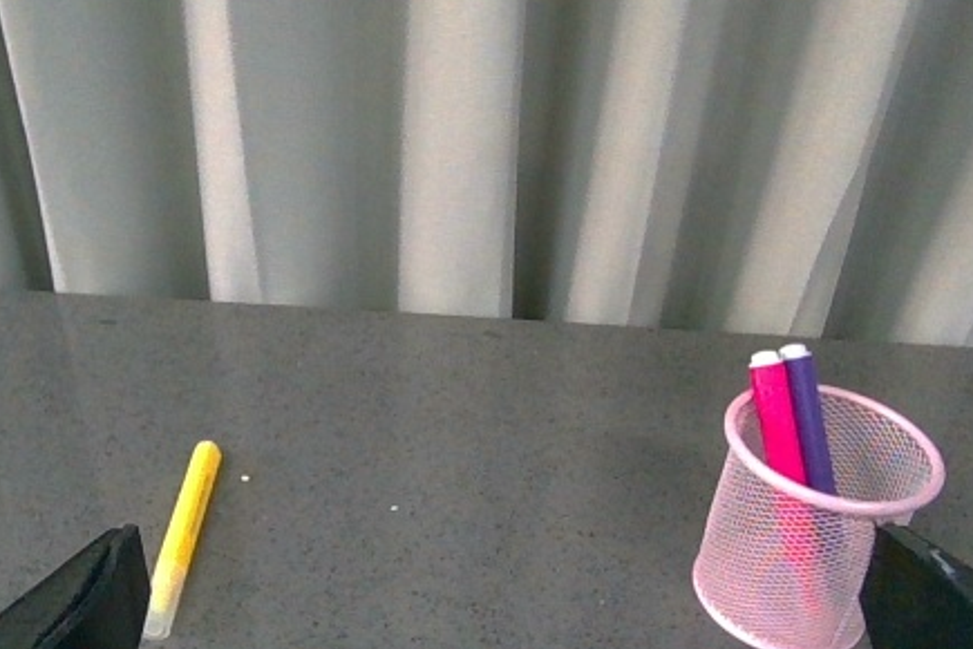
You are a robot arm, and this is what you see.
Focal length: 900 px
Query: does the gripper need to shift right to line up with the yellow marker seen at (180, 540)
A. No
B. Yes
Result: A
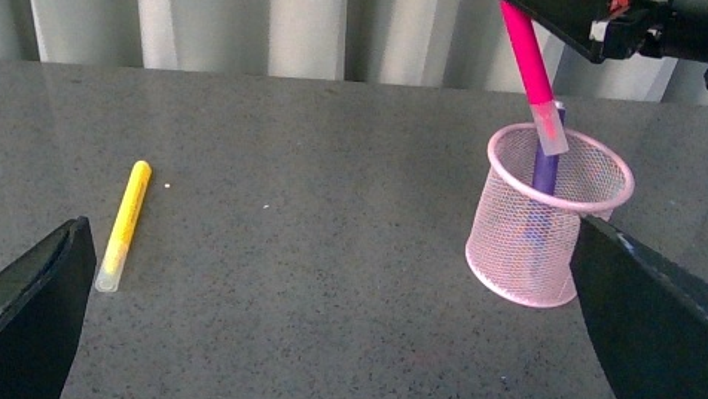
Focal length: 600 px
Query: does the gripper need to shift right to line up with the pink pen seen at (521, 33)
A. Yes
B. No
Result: A
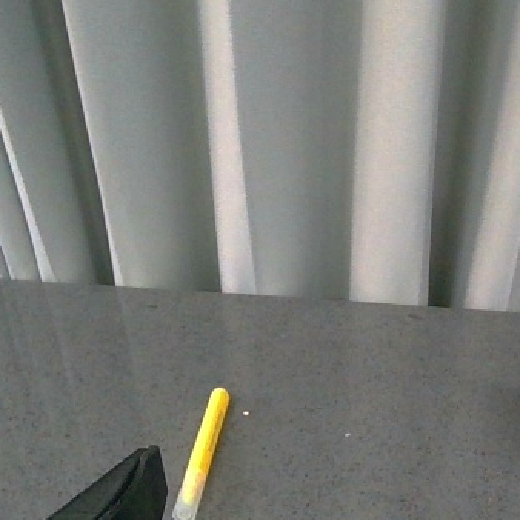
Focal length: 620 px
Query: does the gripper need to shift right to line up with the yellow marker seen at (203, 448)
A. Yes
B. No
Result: B
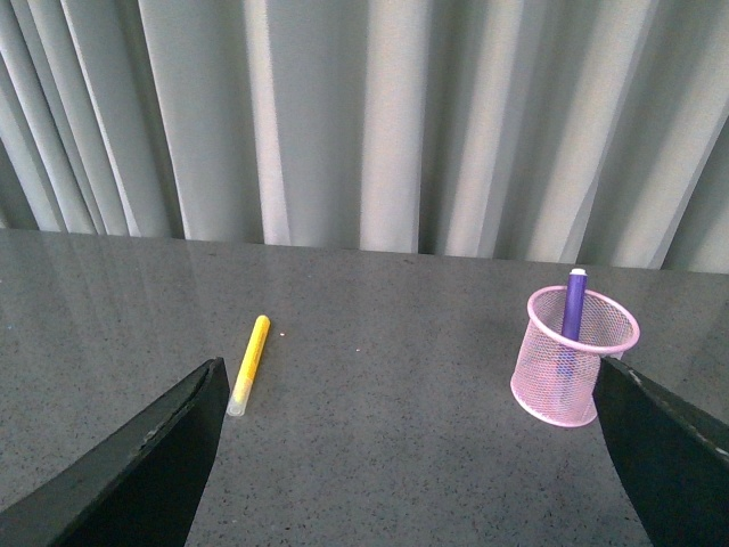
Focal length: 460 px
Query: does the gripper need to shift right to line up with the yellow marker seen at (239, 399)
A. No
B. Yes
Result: A
